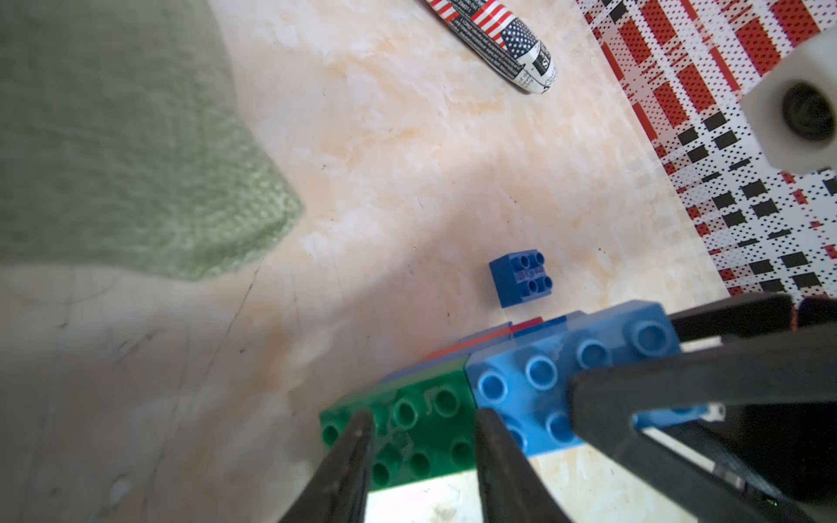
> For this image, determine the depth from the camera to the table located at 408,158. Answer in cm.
Roughly 19.9 cm from the viewpoint.
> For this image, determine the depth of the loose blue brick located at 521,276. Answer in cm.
Roughly 19.4 cm from the viewpoint.
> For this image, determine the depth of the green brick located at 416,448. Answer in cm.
Roughly 10.6 cm from the viewpoint.
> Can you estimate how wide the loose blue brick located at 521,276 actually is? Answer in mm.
36 mm, roughly.
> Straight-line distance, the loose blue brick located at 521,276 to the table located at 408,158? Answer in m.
About 0.106 m apart.
